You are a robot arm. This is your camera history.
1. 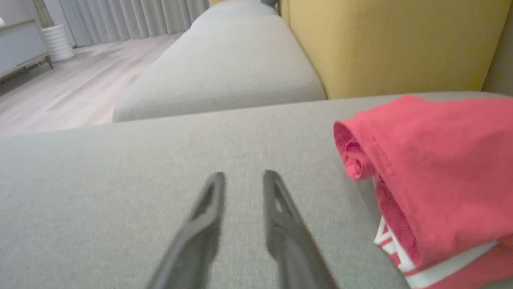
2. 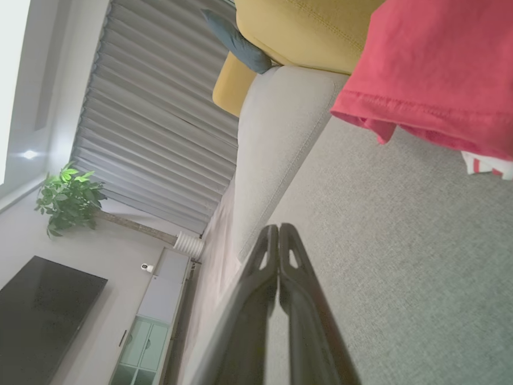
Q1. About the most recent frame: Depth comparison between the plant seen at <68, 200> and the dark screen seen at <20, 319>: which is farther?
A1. the plant

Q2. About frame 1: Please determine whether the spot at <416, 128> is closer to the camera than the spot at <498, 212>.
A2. nope

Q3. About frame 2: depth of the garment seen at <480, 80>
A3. 12.6 cm

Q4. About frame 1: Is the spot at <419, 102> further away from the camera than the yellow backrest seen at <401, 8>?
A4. nope

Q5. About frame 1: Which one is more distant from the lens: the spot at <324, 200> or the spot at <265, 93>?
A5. the spot at <265, 93>

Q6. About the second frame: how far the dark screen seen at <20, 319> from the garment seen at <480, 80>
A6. 318.8 cm

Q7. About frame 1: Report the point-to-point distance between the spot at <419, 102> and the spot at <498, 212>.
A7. 13.2 cm

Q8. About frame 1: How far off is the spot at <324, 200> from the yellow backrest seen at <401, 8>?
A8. 43.1 cm

